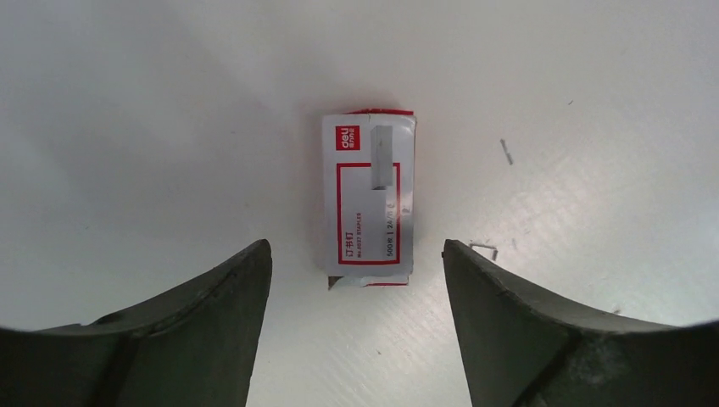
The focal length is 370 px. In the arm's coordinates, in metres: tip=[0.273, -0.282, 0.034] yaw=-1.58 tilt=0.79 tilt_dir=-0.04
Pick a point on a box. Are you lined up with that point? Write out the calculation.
Box: at (368, 136)
Going straight down, the gripper lands at: (357, 246)
Gap right in the picture ≈ 0.005 m
Gap up in the picture ≈ 0.046 m
Picture right, in the arm's axes = (cos(yaw), sin(yaw)) = (cos(-1.58), sin(-1.58)) = (-0.009, -1.000)
Picture up, in the arm's axes = (-sin(yaw), cos(yaw)) = (1.000, -0.009)
Move = gap right × picture right + gap up × picture up = 0.005 × (-0.009, -1.000) + 0.046 × (1.000, -0.009) = (0.046, -0.005) m
New position = tip + move = (0.273, -0.282) + (0.046, -0.005) = (0.319, -0.287) m
Length of the move = √(0.046² + (-0.005)²) = 0.046 m
Lined up (within 0.02 m)? 0.046 ≥ 0.02, so no
